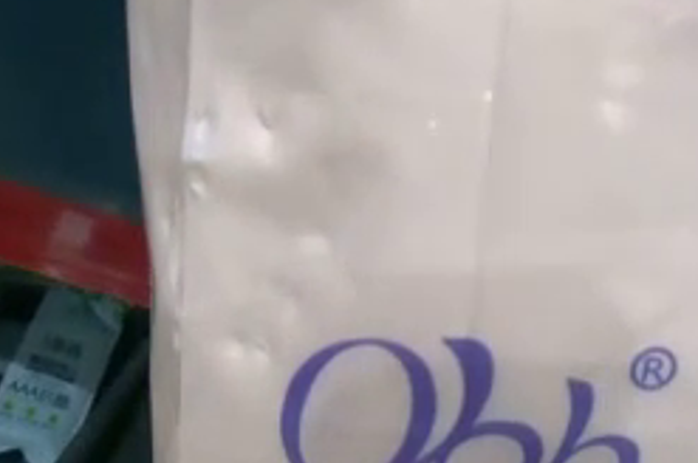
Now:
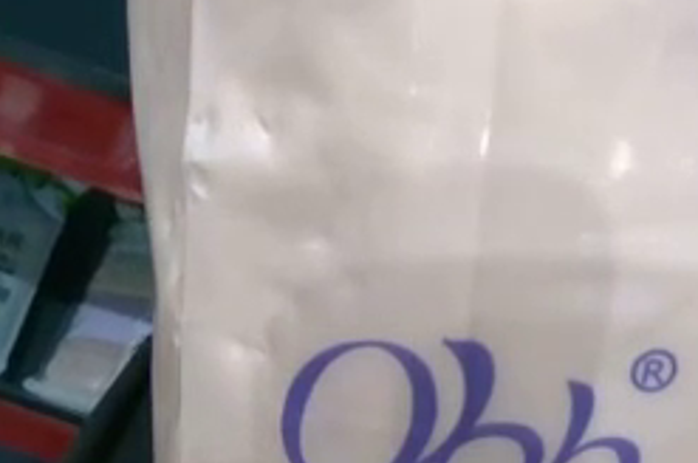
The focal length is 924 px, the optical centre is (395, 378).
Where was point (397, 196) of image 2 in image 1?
moved
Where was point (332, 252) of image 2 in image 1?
moved
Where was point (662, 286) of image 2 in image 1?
moved
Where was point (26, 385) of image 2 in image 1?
out of view
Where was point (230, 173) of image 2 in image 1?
moved
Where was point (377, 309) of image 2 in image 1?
moved
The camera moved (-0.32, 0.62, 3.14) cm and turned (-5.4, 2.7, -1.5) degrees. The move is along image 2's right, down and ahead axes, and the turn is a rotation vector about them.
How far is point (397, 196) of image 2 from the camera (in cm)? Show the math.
Same point in image 1: it moved, so can't triangulate
Estimated depth ≈ 7.2 cm
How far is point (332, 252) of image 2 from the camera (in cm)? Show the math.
Same point in image 1: it moved, so can't triangulate
Estimated depth ≈ 7.4 cm
